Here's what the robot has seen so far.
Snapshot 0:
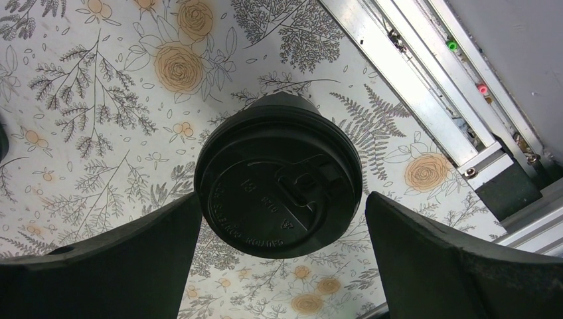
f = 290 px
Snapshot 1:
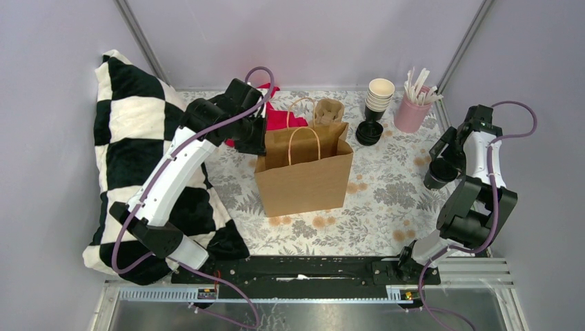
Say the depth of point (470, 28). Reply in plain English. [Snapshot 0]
It's roughly 25.4 centimetres from the lens.
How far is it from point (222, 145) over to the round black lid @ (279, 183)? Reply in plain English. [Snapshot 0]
Around 3.3 centimetres, point to point.
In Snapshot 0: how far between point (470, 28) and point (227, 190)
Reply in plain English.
I'd say 26.1 centimetres.
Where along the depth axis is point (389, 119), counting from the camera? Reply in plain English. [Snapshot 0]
It's roughly 24.8 centimetres from the lens.
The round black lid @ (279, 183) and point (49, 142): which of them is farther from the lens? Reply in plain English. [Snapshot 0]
The more distant is point (49, 142).
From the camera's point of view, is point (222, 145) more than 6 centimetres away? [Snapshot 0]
Yes.
